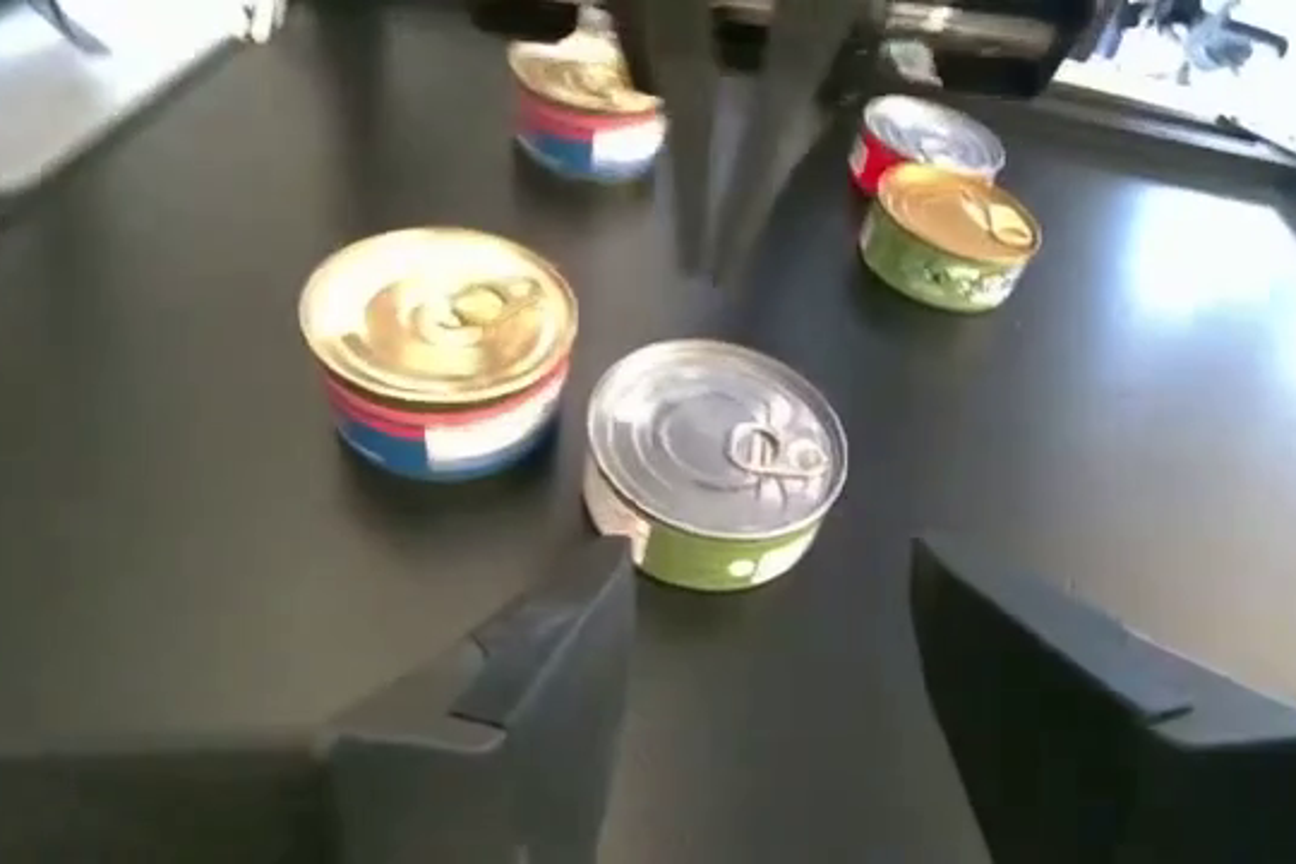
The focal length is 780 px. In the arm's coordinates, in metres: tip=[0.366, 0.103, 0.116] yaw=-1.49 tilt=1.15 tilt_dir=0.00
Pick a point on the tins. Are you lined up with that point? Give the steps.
Tins: pixel (716, 464)
Where the gripper would land, going straight down: (662, 858)
Offset right in the picture ≈ 0.006 m
Offset up in the picture ≈ 0.094 m
Picture right, in the arm's axes = (cos(yaw), sin(yaw)) = (cos(-1.49), sin(-1.49)) = (0.081, -0.997)
Picture up, in the arm's axes = (-sin(yaw), cos(yaw)) = (0.997, 0.081)
Move = offset right × picture right + offset up × picture up = 0.006 × (0.081, -0.997) + 0.094 × (0.997, 0.081) = (0.094, 0.002) m
New position = tip + move = (0.366, 0.103) + (0.094, 0.002) = (0.460, 0.105) m
Length of the move = √(0.094² + 0.002²) = 0.094 m
Lined up (within 0.02 m)? 0.094 ≥ 0.02, so no
